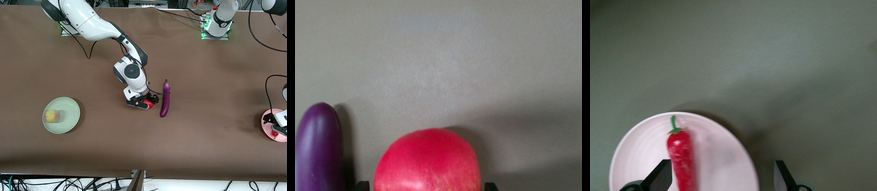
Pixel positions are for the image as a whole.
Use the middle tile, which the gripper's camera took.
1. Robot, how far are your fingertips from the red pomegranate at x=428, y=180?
approx. 6.1 centimeters
